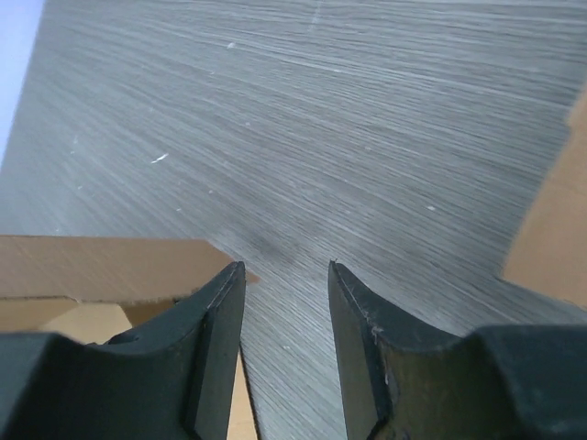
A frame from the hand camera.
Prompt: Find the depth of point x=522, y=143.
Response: I'd estimate 17.3 cm.

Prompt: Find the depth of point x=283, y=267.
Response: 24.8 cm from the camera.

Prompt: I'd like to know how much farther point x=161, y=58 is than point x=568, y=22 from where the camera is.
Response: Around 19.0 cm, I think.

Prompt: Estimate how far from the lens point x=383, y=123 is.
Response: 21.5 cm, roughly.

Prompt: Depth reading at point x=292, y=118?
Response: Close to 25.5 cm.

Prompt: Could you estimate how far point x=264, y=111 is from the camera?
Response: Looks like 27.1 cm.

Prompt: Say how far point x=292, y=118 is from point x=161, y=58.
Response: approx 18.7 cm

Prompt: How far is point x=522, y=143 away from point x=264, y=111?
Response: It's about 17.0 cm.

